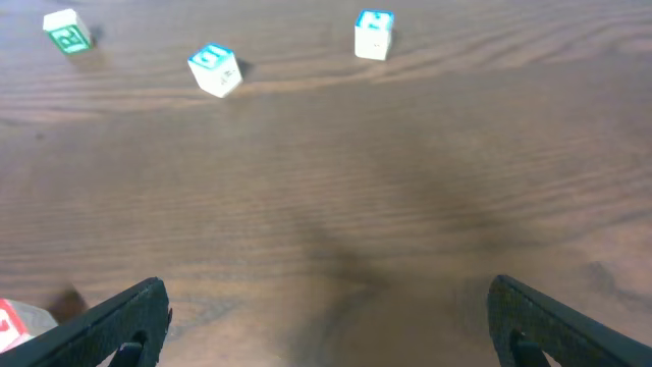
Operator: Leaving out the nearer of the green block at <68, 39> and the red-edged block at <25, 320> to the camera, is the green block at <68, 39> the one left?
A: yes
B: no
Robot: A
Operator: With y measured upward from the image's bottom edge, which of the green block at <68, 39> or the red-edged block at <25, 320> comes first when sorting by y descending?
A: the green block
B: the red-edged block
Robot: A
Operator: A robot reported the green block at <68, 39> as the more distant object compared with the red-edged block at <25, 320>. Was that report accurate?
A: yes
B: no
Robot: A
